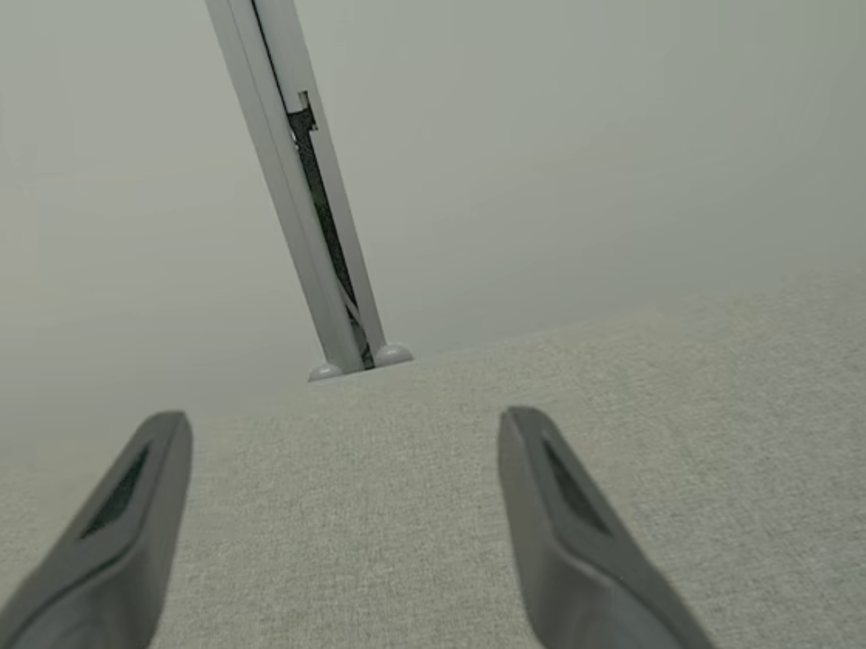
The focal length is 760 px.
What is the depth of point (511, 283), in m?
0.750
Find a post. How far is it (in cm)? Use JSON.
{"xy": [255, 59], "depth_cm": 66.5}
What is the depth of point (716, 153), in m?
0.681
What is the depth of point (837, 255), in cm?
71.5
